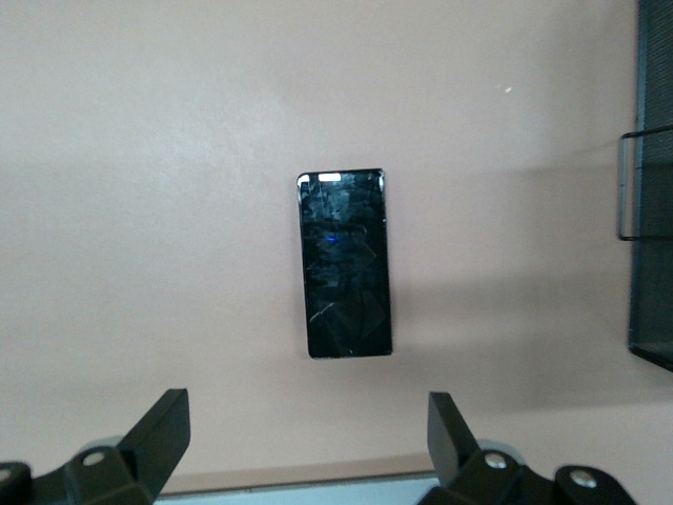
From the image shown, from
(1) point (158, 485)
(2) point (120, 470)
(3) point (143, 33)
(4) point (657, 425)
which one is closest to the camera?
(2) point (120, 470)

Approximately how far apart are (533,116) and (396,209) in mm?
141

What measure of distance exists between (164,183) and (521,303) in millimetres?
322

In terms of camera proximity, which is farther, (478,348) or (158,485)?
(478,348)

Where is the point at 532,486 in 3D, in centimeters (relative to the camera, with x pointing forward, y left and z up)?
(10.1, -4.9, -5.8)

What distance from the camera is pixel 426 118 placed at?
0.341 metres

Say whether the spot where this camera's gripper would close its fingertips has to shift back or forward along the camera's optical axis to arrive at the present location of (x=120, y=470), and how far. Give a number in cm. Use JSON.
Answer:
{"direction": "back", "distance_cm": 6.1}

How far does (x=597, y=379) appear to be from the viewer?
14.29 inches

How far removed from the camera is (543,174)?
348mm

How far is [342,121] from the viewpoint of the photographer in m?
0.339

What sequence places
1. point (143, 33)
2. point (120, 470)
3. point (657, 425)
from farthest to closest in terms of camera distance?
point (657, 425) > point (143, 33) > point (120, 470)

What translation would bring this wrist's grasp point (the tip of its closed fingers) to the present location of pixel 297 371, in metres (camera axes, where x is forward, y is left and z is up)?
(0.190, 0.026, -0.043)

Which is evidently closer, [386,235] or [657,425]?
[386,235]

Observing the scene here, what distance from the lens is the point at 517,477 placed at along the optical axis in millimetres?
99

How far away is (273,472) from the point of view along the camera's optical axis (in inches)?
14.18

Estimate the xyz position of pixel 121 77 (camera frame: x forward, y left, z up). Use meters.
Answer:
(0.331, 0.179, 0.145)

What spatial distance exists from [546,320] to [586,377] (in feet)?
0.214

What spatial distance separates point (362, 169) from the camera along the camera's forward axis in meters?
0.337

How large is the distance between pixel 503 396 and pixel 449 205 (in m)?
0.177

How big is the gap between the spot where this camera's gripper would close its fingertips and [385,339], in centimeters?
18.9

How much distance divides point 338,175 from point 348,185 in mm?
12

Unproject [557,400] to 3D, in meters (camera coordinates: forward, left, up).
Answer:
(0.363, -0.197, -0.132)

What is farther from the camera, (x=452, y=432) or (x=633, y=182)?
(x=633, y=182)

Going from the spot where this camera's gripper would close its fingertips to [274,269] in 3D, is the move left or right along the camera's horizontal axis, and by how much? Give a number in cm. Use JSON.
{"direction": "left", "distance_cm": 4.4}

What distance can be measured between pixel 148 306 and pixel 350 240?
0.594 ft

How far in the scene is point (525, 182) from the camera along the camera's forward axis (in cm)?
34.8

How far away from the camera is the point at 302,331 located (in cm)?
35.2
